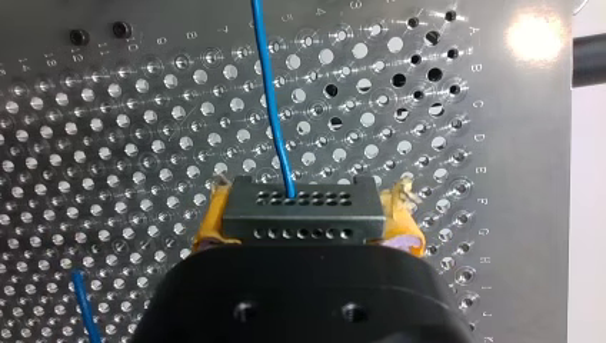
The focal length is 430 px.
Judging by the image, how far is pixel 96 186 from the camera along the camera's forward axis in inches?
12.07

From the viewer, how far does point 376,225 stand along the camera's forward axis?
111 millimetres

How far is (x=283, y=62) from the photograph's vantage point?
0.260 meters

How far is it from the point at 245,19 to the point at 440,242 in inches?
7.34

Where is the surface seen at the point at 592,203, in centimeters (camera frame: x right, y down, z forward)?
(19.9, 1.9, 29.4)

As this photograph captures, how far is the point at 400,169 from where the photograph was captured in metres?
0.269

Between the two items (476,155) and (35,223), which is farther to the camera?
(35,223)

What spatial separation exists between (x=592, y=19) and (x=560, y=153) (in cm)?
8.7

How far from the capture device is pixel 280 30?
25.5 centimetres

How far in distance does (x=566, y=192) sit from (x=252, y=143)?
0.638ft

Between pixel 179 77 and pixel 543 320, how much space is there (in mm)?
287

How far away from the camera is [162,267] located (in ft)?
1.047

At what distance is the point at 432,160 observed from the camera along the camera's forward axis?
264 mm

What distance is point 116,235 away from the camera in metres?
0.317

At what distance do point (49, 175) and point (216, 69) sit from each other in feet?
0.500

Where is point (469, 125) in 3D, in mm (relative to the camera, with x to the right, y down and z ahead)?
(100, -30, 255)

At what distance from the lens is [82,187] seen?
0.309 m

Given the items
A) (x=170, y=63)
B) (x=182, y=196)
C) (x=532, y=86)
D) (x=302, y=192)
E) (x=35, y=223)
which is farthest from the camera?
(x=35, y=223)

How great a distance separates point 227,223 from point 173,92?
0.619 feet

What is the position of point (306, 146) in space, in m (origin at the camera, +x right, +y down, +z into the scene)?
(0.003, -0.019, 0.274)

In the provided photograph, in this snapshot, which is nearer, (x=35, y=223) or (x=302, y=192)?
(x=302, y=192)

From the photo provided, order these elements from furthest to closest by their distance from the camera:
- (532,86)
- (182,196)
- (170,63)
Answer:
(182,196) → (170,63) → (532,86)

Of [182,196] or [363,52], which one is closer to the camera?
[363,52]
